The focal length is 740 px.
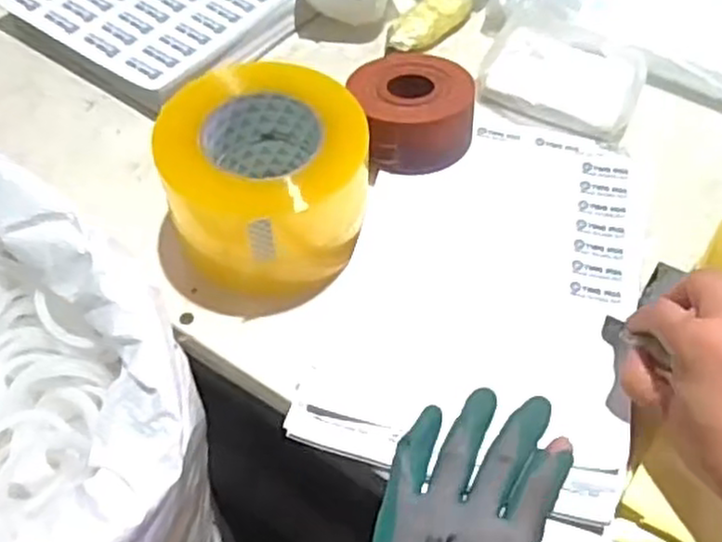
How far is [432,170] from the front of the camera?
22.50 inches

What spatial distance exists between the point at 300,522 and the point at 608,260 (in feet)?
1.536

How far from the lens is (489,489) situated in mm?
411

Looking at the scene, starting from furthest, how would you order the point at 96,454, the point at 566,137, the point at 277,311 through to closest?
1. the point at 566,137
2. the point at 277,311
3. the point at 96,454

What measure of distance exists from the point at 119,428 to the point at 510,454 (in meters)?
0.222

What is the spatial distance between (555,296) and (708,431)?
155mm

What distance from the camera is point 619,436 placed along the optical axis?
44.6cm

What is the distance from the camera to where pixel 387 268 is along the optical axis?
0.541 meters

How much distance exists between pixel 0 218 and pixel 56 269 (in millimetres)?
49

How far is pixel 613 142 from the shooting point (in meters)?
0.616

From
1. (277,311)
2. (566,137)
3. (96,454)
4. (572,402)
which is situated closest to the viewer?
(96,454)

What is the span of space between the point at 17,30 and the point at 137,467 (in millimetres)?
463

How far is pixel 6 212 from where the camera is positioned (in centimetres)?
46.4

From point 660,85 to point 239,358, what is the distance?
44.5 centimetres

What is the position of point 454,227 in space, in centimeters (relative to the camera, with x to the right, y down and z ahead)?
(7.2, -3.3, 55.4)

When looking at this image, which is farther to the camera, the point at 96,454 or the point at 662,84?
the point at 662,84

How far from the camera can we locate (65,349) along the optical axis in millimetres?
481

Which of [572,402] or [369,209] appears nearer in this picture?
[572,402]

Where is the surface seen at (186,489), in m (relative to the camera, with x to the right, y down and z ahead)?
(-0.113, 0.142, 0.489)

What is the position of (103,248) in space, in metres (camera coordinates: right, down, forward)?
(-0.154, -0.013, 0.457)

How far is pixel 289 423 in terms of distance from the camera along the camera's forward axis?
18.21 inches

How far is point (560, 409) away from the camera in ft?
1.530

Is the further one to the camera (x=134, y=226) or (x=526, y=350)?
(x=134, y=226)
